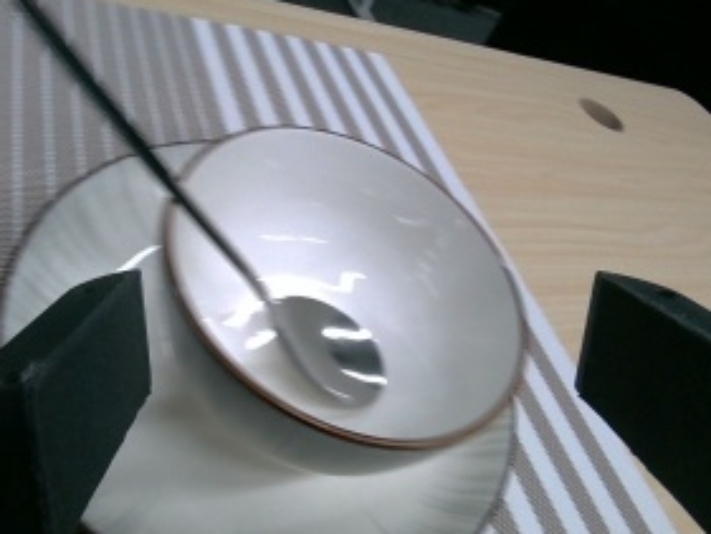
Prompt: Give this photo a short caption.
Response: Table setting between gripper fingers

Prompt: Which object lies further away from the lens, point <175, 21> or point <709, 267>?
Response: point <709, 267>

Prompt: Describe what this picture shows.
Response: A white bowl with a brown rim holds a metal spoon and sits on a white plate, on a striped placemat on a light wooden table, with dark gripper fingers at both sides.

Prompt: how far away is the bowl at pixel <375, 241> from the camera in this shot
Response: ~20.5 centimetres

Prompt: How far apart are point <289, 244> and the bowl at pixel <375, 241> in real space, point to point?
Response: ~3.2 centimetres

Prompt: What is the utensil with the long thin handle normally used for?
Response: Stirring or scooping food

